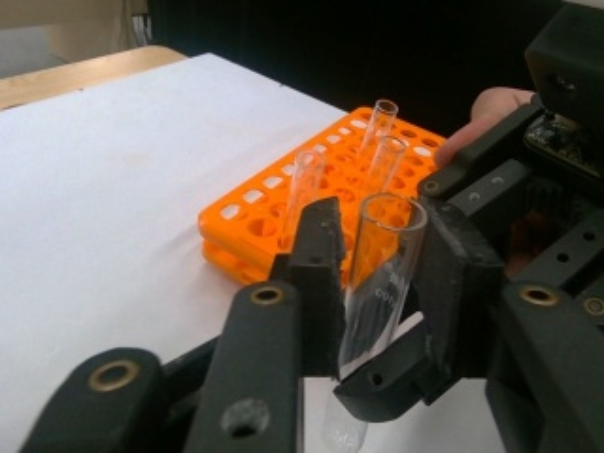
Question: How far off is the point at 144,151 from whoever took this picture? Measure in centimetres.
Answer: 38.6cm.

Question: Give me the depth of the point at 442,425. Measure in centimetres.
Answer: 22.6cm.

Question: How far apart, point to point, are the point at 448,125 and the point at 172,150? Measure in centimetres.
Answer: 81.5cm.

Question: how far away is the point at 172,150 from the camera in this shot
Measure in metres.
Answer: 0.394m.

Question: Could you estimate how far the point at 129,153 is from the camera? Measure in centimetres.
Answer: 38.0cm.

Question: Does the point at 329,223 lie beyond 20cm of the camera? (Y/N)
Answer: N.

